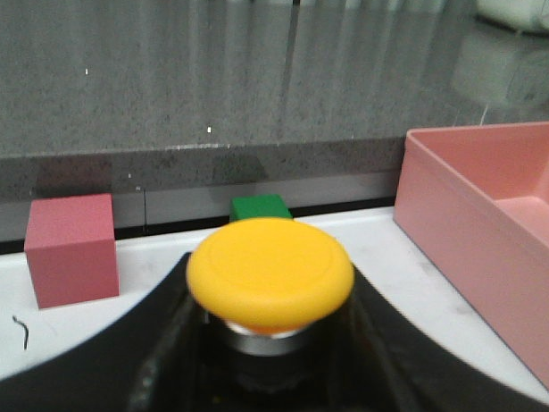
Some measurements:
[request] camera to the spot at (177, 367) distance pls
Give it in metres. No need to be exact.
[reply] 0.08 m.
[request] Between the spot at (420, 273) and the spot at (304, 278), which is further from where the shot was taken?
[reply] The spot at (420, 273).
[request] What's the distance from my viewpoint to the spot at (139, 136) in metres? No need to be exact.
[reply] 0.39 m.
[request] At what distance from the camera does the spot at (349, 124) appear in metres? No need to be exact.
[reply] 0.46 m.
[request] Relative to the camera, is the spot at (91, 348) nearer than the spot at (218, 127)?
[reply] Yep.
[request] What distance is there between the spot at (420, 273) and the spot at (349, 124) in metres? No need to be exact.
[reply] 0.17 m.
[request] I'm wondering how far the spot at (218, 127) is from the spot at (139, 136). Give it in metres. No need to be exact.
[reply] 0.08 m.
